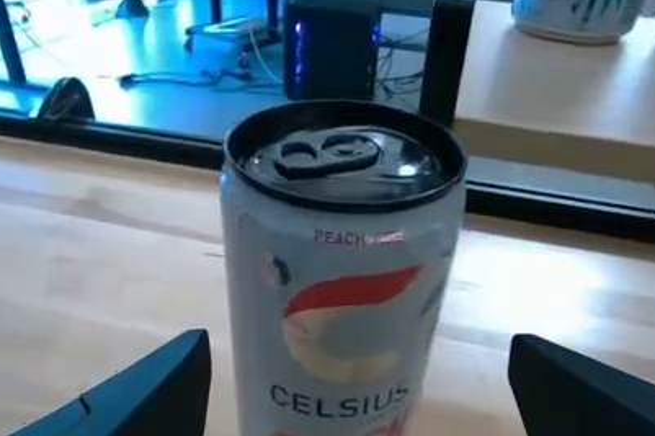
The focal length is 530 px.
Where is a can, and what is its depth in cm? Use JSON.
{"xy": [340, 186], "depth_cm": 11.3}
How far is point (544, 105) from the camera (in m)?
0.18
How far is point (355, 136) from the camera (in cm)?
13.1
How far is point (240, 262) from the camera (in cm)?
12.3
